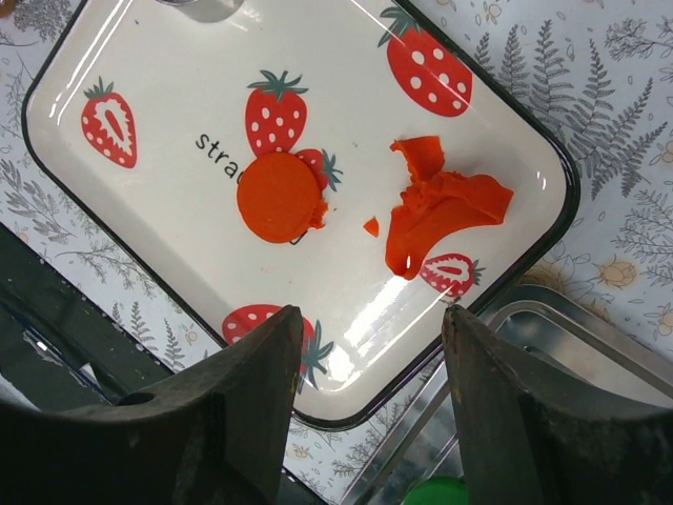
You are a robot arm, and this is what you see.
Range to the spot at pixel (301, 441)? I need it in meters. 0.365 m
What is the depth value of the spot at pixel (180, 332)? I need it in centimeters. 38.0 cm
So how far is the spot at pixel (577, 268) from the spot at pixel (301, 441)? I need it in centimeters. 24.6 cm
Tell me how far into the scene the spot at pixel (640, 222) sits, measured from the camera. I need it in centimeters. 27.2 cm
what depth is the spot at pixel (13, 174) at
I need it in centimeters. 40.2 cm
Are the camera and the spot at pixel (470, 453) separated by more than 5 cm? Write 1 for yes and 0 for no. 1
